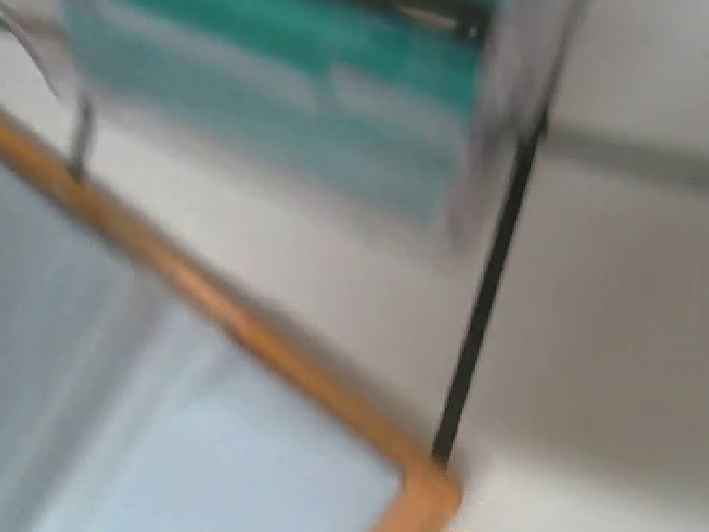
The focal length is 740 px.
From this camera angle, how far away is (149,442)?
0.15m

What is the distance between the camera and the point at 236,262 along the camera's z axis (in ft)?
0.53

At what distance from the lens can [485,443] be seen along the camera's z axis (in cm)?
14.9

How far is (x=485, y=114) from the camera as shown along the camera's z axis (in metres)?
0.14

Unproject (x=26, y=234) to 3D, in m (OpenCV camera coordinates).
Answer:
(-0.075, -0.007, 0.164)

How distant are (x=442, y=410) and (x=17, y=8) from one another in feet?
0.46

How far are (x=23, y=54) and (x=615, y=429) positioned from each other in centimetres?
15.9

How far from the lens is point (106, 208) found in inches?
6.64

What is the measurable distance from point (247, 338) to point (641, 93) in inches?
3.64

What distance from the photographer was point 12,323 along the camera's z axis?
0.525 feet

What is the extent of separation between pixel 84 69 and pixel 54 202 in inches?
1.24

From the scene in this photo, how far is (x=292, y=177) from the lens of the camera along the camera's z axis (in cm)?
15.7

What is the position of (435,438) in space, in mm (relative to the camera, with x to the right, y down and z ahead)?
(17, 36, 152)

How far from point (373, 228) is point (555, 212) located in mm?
37

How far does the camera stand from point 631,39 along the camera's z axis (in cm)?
14.8

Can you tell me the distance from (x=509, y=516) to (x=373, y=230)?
6.5cm

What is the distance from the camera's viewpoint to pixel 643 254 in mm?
146

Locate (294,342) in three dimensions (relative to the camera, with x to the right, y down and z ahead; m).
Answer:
(-0.013, 0.017, 0.158)
